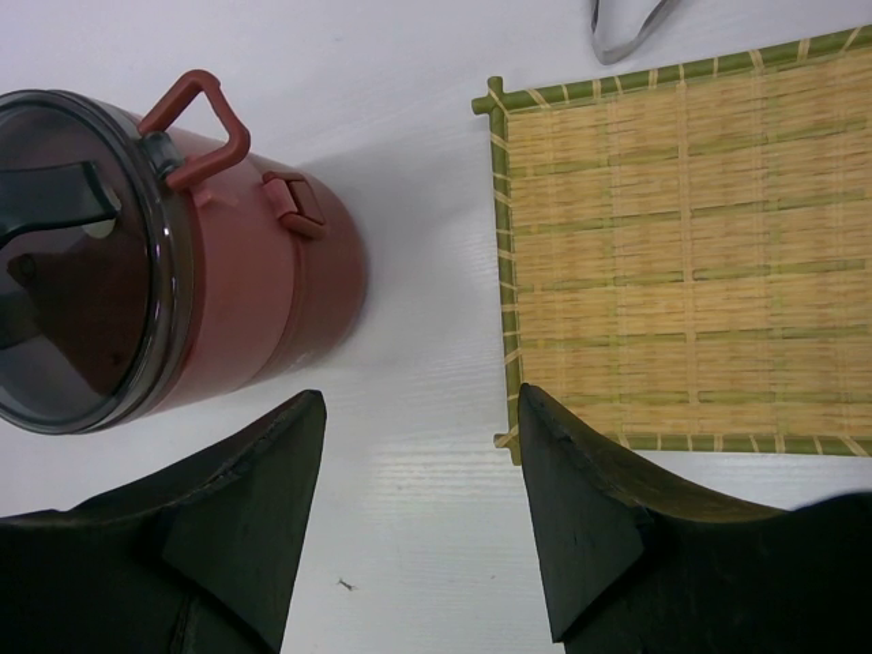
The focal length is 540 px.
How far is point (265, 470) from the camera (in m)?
0.099
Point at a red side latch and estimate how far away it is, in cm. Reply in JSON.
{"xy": [292, 198], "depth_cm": 26.9}
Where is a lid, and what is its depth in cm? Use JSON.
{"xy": [74, 235], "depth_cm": 21.1}
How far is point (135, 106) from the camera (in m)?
0.418
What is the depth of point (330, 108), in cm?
36.4
